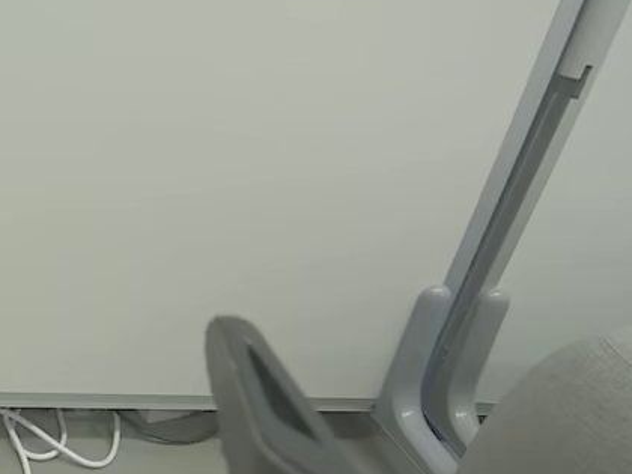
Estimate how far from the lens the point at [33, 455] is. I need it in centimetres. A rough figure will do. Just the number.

77

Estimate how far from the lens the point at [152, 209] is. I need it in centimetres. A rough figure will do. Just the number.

73

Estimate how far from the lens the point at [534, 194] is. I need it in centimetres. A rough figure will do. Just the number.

92

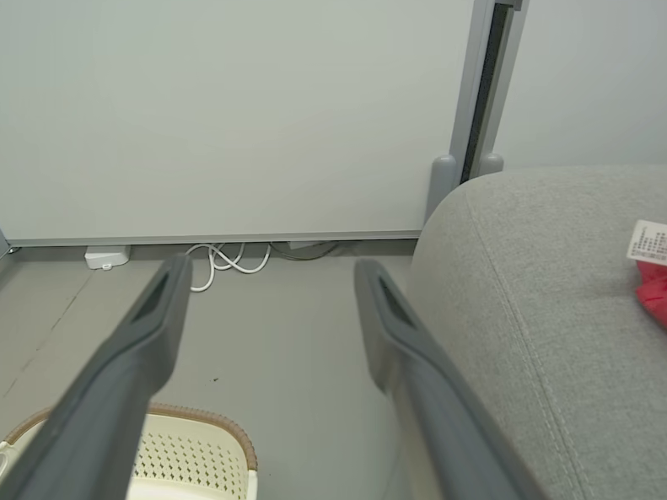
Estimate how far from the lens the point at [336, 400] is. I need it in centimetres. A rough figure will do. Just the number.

64

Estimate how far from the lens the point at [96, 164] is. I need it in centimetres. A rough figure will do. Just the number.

73

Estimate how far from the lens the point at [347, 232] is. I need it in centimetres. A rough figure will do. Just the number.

85

